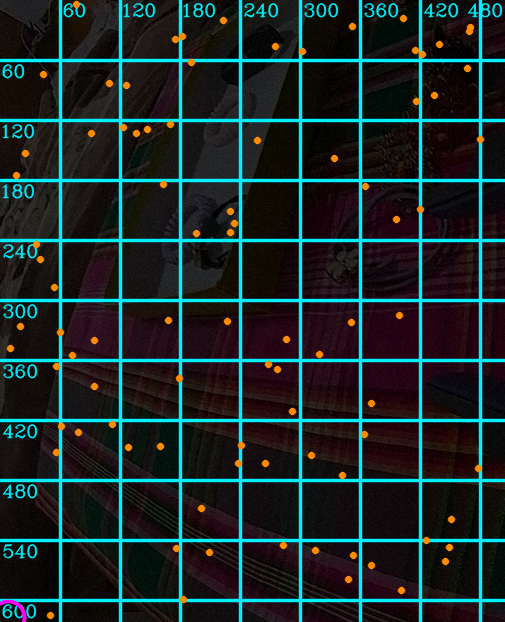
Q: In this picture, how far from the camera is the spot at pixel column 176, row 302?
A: 255 mm
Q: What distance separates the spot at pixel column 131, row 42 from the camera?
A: 1224 mm
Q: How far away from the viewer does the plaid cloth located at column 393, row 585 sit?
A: 134 mm
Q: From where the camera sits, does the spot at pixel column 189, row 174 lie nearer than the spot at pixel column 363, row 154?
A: no
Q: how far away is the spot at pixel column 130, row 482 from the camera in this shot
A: 280 mm
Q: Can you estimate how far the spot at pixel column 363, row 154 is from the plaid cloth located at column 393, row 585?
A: 199 mm
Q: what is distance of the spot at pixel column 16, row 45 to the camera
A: 1948 mm
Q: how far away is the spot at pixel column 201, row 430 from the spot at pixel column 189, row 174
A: 214 mm
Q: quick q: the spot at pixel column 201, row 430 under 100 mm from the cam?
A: no
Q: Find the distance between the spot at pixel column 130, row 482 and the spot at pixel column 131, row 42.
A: 1367 mm
